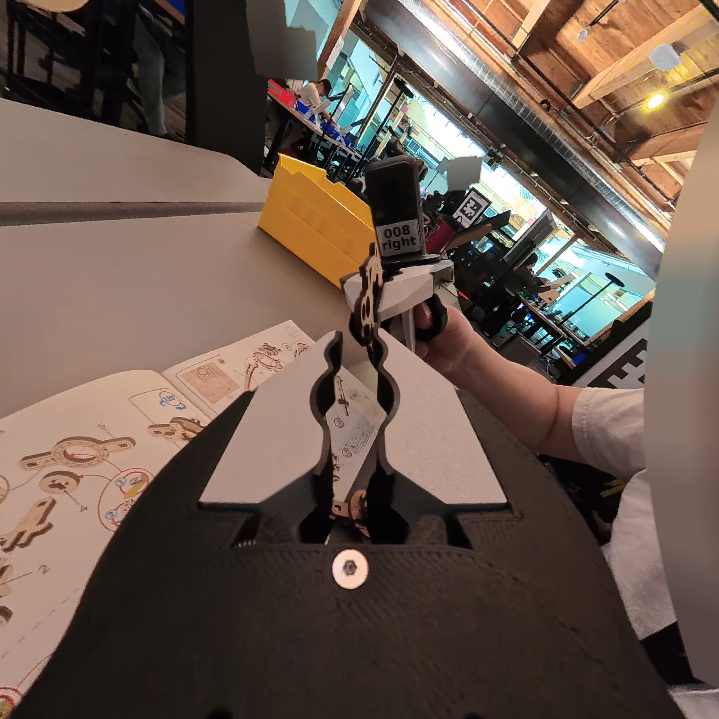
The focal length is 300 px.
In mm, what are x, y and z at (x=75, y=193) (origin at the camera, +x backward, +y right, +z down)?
(-262, -247, -144)

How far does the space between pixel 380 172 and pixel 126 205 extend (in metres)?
0.250

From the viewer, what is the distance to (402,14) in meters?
4.516

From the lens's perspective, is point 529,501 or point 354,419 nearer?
point 529,501

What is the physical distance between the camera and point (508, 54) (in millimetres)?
4379

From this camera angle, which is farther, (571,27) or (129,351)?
(571,27)

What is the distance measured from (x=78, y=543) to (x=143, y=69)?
3051 mm

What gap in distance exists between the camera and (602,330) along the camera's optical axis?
4762mm

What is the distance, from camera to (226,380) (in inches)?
8.39

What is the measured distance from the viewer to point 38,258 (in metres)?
0.194

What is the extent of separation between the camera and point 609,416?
1.099 ft

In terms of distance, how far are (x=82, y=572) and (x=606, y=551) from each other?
1.384 ft

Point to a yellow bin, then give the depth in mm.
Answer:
[311,218], 429 mm

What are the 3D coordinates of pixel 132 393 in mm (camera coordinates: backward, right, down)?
(-152, -115, 17)

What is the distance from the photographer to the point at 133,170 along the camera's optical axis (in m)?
0.352

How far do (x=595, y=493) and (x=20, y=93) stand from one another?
3.747 metres

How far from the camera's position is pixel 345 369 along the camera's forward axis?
32.2cm

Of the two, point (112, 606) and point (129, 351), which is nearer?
point (112, 606)
